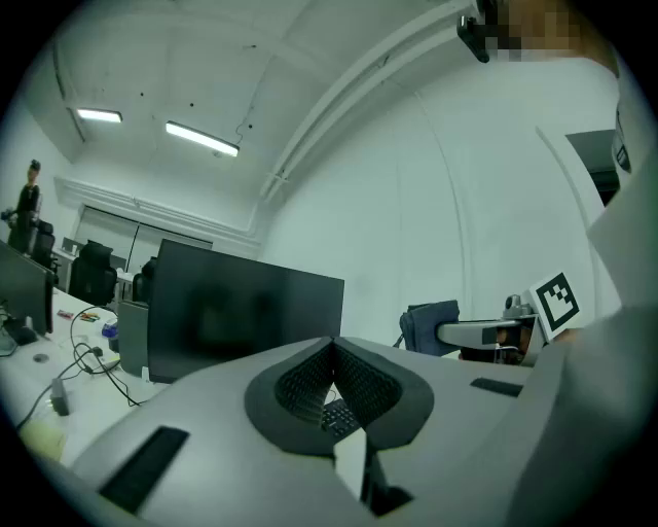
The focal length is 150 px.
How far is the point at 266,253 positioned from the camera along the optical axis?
2909mm

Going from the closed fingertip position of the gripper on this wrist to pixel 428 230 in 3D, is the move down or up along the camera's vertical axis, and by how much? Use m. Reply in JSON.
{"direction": "up", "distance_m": 0.201}

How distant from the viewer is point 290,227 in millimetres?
2185

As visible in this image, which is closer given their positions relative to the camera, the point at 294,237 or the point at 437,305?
the point at 437,305

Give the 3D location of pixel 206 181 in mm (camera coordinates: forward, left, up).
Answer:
(2473, 2565, 1660)

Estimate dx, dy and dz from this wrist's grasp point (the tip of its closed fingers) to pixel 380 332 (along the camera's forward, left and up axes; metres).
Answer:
(0.583, -0.234, -0.289)

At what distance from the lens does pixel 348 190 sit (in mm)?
1259

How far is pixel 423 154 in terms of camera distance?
72.1cm

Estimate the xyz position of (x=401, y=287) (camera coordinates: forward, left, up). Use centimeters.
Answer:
(67.7, -32.7, -11.8)

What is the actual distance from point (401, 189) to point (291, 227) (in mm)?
1651

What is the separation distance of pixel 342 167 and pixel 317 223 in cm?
64.5

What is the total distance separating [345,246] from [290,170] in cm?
180.8

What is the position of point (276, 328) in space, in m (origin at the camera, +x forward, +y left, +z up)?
(0.428, 0.163, -0.199)

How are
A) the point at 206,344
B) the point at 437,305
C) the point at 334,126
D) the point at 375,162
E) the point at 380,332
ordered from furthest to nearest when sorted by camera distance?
the point at 334,126
the point at 375,162
the point at 380,332
the point at 206,344
the point at 437,305

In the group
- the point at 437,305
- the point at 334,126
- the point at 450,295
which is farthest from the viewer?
the point at 334,126

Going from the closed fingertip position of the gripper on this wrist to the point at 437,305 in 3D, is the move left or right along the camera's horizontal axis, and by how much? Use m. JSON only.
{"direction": "right", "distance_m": 0.131}

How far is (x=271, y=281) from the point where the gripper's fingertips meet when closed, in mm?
377

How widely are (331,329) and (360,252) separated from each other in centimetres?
55.1

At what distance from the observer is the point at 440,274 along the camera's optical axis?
551 millimetres

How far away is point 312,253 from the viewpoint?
1.462 m

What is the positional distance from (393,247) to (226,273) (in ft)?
2.405

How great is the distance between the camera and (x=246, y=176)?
110.92 inches

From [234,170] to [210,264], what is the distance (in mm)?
3446

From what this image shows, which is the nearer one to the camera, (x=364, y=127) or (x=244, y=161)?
(x=364, y=127)

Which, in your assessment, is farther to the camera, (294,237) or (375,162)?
(294,237)

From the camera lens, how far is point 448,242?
1.802 feet

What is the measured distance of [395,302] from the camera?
2.240 feet
